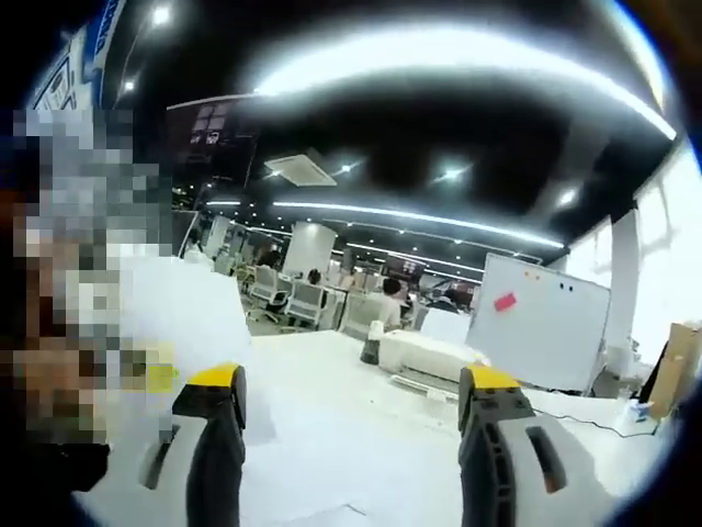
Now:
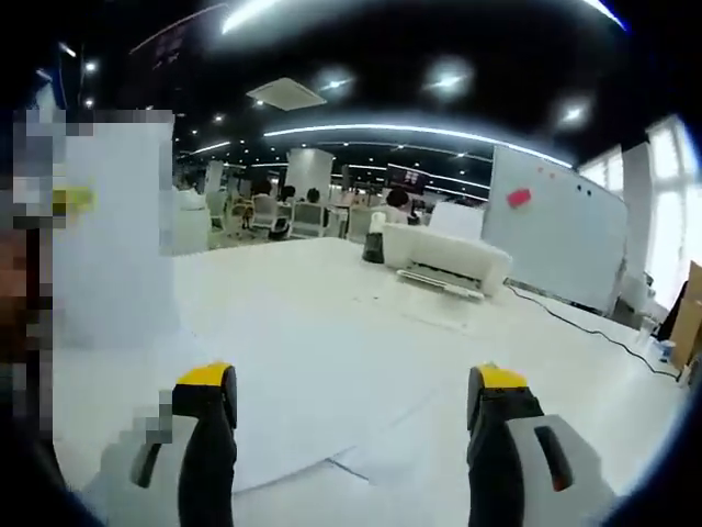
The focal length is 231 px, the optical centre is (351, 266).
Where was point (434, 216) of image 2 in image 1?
[426, 321]
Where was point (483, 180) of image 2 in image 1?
[477, 264]
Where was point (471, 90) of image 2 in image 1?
[471, 179]
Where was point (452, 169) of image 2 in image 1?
[448, 254]
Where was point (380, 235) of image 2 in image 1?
[377, 342]
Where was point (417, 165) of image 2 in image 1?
[415, 249]
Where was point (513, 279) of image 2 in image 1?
hidden
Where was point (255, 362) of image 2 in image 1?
[292, 450]
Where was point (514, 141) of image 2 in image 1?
[509, 224]
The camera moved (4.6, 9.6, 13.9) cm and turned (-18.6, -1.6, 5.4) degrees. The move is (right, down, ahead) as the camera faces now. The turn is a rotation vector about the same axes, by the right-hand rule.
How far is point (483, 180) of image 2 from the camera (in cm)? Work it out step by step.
Same point in image 1: (477, 264)
Lens distortion: too large to triangulate
Depth by eye ≈ 418.9 cm
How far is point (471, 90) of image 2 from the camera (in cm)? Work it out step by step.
Same point in image 1: (471, 179)
Lens distortion: too large to triangulate
Depth by eye ≈ 206.9 cm
